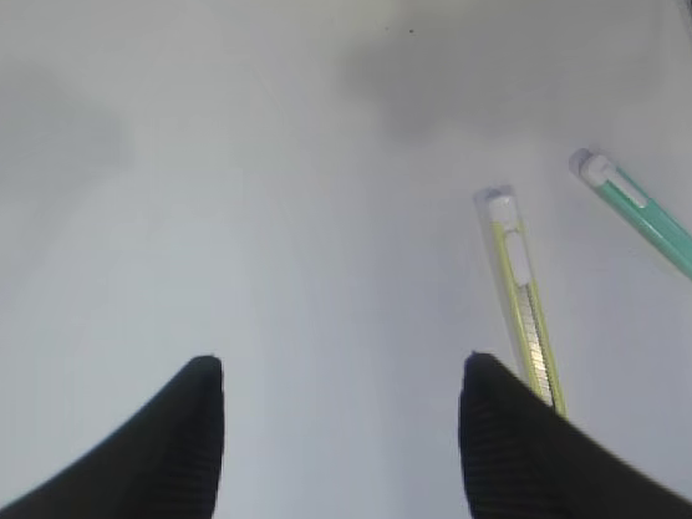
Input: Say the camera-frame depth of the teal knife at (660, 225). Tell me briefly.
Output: Roughly 13.3 in from the viewpoint.
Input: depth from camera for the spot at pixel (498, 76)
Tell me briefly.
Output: Depth: 13.0 in.
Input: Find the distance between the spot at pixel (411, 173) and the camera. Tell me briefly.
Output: Maybe 12.9 in.
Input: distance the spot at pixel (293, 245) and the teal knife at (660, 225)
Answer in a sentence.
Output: It's about 7.8 in.
